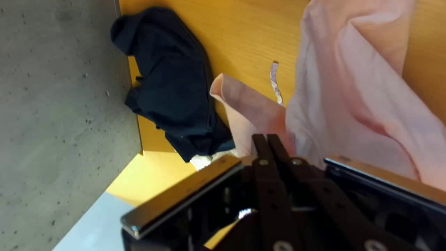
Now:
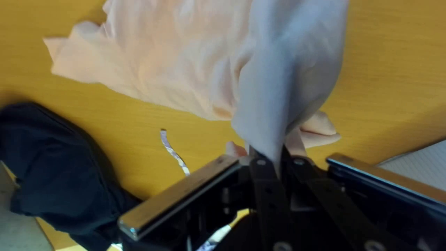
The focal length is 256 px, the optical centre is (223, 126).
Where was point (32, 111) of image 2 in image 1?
[168, 17]
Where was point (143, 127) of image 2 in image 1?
[257, 55]
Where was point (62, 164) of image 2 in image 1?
[178, 72]
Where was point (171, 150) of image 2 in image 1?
[275, 85]
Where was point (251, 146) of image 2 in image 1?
moved
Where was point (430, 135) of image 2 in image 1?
out of view
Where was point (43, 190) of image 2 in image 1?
[158, 90]
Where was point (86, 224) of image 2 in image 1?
[184, 129]
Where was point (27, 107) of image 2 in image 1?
[165, 13]
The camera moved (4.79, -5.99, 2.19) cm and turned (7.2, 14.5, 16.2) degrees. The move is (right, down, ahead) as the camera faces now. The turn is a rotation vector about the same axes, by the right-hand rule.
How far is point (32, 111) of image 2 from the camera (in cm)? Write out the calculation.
In image 1: (168, 17)
Lens distortion: small
With the camera's turn undone = (168, 17) rotated by (-7.2, -14.5, -16.2) degrees = (73, 74)
Shift in x = 73 - 32 = 41 px
Pixels from centre = 73 - 223 = -150 px
Depth = (focal length * move right - pixels from centre * move ahead) / shift = (256 * 4.79 - (-150) * 2.19) / 41 = (1226.24 - (-328.5)) / 41 = 1554.74 / 41 = 37.9 cm
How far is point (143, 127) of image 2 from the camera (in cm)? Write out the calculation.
In image 1: (257, 55)
Lens distortion: small
With the camera's turn undone = (257, 55) rotated by (-7.2, -14.5, -16.2) degrees = (176, 91)
Shift in y = 91 - 127 = -36 px
Pixels from centre = 91 - 126 = -35 px
Depth = (focal length * move down - pixels from centre * move ahead) / shift = (256 * (-5.99) - (-35) * 2.19) / (-36) = (-1533.44 - (-76.65)) / (-36) = -1456.79 / (-36) = 40.5 cm
